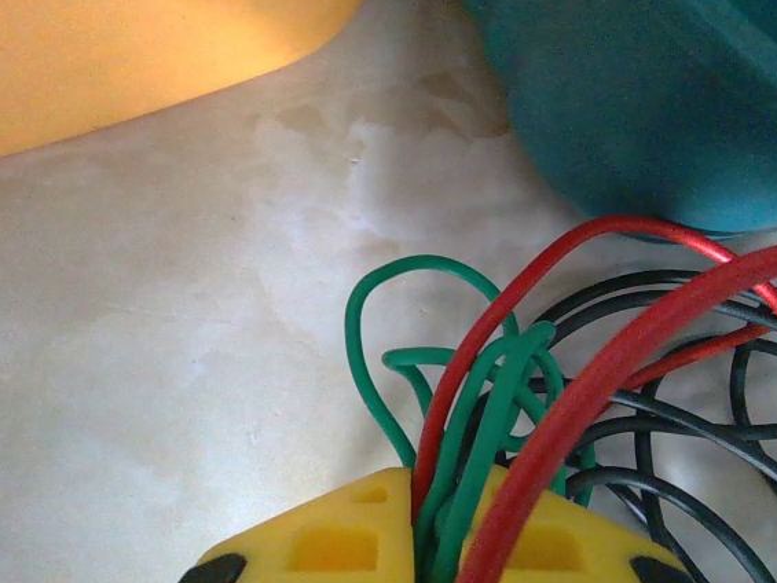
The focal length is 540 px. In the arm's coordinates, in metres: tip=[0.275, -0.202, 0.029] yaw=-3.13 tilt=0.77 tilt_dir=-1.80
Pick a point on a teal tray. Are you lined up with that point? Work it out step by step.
Teal tray: pixel (688, 91)
Spot straight below the gripper: (414, 492)
Offset right in the picture ~ 0.025 m
Offset up in the picture ~ 0.056 m
Picture right, in the arm's axes = (cos(yaw), sin(yaw)) = (cos(-3.13), sin(-3.13)) = (-1.000, -0.012)
Picture up, in the arm's axes = (-sin(yaw), cos(yaw)) = (0.012, -1.000)
Move = offset right * picture right + offset up * picture up = 0.025 * (-1.000, -0.012) + 0.056 * (0.012, -1.000) = (-0.024, -0.056) m
Target = tip + move = (0.275, -0.202) + (-0.024, -0.056) = (0.251, -0.258) m
Length of the move = sqrt((-0.024)**2 + (-0.056)**2) = 0.061 m
Lined up (within 0.02 m)? 0.061 >= 0.02, so no
